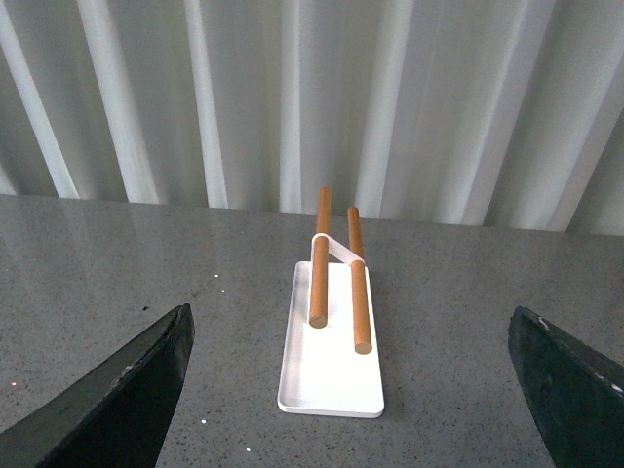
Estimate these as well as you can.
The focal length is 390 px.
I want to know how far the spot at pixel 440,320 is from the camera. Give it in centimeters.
approx. 51.1 cm
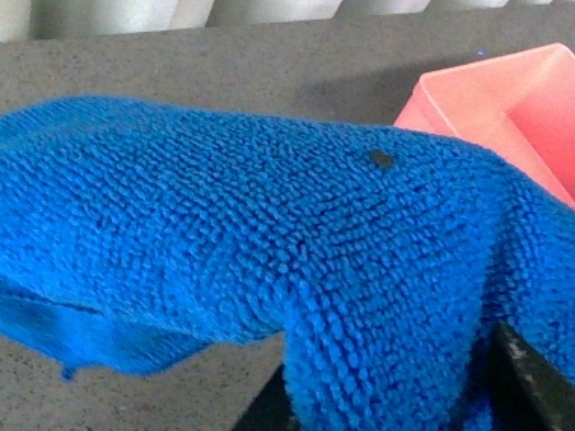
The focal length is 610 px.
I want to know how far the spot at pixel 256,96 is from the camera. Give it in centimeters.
approx. 55.1 cm
